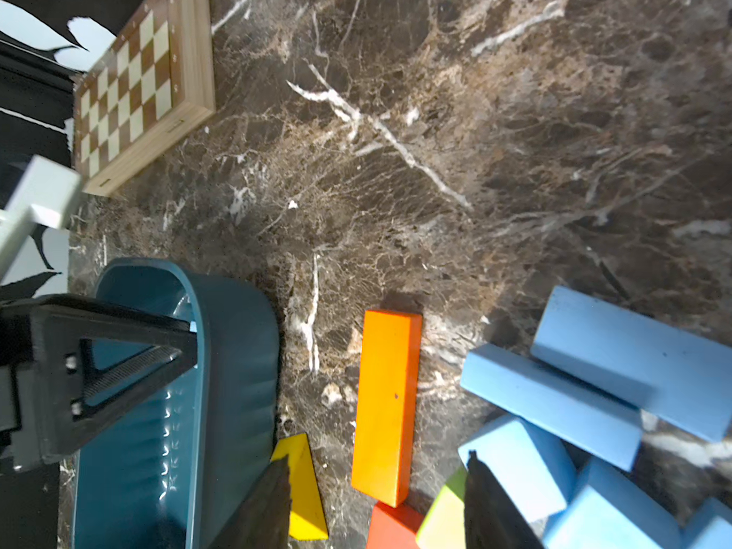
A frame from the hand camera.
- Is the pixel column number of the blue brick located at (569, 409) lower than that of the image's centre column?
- no
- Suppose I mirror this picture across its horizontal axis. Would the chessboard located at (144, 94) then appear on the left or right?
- left
